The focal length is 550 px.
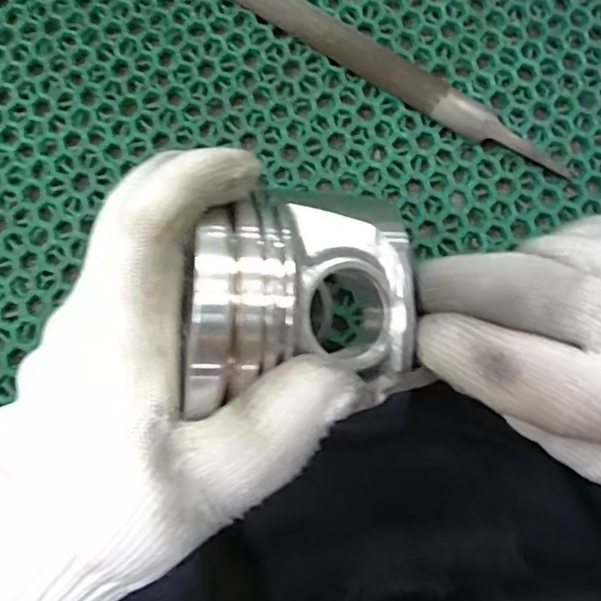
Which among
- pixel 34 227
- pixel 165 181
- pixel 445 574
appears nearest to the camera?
pixel 165 181

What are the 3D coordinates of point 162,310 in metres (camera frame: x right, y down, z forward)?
(-0.040, 0.001, 0.163)

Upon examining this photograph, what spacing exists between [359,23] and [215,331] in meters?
0.18

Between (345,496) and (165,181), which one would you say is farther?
(345,496)

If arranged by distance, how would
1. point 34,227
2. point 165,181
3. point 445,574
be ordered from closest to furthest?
point 165,181 → point 34,227 → point 445,574

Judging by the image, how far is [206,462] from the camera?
6.22 inches

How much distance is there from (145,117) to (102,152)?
0.03m

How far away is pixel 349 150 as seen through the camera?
0.852ft

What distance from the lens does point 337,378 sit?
0.16 meters

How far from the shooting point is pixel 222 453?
158 mm

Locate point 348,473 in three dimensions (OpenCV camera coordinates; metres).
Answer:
(0.025, 0.088, 0.329)

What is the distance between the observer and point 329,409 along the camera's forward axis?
0.541 feet

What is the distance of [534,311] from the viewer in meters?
0.16

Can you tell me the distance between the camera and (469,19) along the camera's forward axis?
262mm

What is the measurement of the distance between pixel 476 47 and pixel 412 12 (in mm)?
37

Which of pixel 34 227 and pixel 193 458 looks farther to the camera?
pixel 34 227

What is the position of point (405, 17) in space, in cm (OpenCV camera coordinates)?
(5.5, -14.5, 26.0)

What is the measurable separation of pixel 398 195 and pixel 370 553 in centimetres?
17.9

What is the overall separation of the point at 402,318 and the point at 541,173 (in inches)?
5.32

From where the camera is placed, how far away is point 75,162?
0.25 metres

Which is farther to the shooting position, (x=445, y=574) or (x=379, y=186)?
(x=445, y=574)

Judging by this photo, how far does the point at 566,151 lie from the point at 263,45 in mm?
157

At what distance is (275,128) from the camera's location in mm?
258
